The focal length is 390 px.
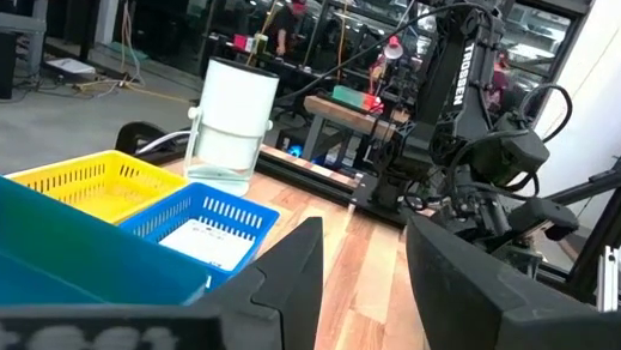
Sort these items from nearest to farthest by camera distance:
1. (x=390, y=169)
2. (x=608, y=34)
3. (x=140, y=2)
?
(x=390, y=169)
(x=608, y=34)
(x=140, y=2)

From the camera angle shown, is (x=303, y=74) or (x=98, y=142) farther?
(x=303, y=74)

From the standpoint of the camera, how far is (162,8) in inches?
196.04

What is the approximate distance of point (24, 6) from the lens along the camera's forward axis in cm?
338.8

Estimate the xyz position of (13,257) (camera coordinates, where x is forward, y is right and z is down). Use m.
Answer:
(0.357, -0.262, 0.072)

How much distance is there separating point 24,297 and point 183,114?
4109mm

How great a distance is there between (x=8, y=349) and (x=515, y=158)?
1.541ft

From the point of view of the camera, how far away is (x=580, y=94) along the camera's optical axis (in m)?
3.656

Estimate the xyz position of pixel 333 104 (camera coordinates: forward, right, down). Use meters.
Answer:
(2.175, 0.131, -0.394)

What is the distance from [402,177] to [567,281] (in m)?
0.350

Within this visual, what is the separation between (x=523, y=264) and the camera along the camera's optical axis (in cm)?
39.6

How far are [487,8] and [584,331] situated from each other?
2.070 feet

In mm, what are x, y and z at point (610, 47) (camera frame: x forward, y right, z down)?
(3531, 2919, -1238)

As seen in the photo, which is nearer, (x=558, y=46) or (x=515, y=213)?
(x=515, y=213)

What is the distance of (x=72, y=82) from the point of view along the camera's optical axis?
3.838 meters

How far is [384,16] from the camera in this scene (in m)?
4.500

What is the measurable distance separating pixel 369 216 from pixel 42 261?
1.683 feet

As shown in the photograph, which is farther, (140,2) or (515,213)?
(140,2)

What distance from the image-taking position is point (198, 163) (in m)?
0.618

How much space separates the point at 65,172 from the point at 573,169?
438.7 centimetres

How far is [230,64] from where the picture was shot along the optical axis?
1.886 feet

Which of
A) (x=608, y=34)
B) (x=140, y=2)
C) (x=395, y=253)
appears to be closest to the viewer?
(x=395, y=253)

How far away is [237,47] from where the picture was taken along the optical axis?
14.513 feet
